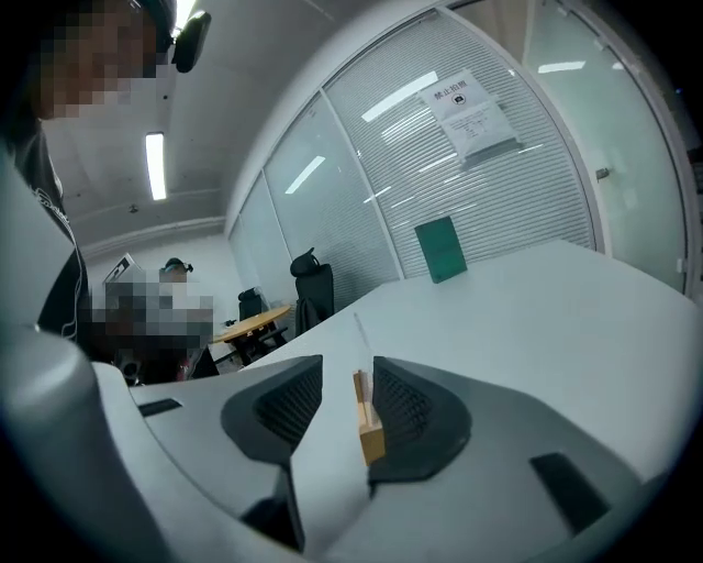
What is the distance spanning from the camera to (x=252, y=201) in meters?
2.041

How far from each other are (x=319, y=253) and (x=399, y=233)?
75.7cm

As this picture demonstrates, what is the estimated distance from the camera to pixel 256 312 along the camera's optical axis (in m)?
2.771

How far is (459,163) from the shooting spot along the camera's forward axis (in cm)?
63.2

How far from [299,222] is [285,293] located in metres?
0.991

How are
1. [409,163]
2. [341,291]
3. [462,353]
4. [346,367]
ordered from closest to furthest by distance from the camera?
1. [462,353]
2. [346,367]
3. [409,163]
4. [341,291]

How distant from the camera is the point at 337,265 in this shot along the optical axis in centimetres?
134.9

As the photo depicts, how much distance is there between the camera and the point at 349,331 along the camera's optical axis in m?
0.529

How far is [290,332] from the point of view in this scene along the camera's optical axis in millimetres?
2250

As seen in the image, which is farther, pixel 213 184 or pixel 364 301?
pixel 213 184

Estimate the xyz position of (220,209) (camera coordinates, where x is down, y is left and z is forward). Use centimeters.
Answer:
(-160.9, 303.1, 314.1)

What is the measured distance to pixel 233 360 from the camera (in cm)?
288.3

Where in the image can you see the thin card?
[367,381]

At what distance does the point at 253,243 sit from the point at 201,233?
2024 mm

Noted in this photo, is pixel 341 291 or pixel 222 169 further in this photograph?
pixel 222 169

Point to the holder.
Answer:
(369, 428)

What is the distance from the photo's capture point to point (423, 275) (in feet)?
2.960

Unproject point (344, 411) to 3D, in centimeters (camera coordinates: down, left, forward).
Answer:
(20.6, 0.8, 21.4)

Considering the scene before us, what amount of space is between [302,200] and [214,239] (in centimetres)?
320.9
